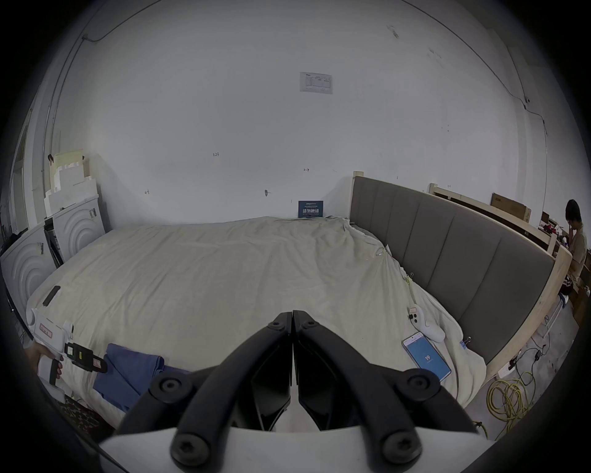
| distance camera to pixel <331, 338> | 7.2 centimetres |
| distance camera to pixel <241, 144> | 101.4 centimetres |
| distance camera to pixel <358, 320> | 40.7 centimetres |
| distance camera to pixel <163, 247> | 74.2 centimetres |
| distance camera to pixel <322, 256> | 69.2 centimetres |
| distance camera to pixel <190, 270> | 59.0 centimetres |
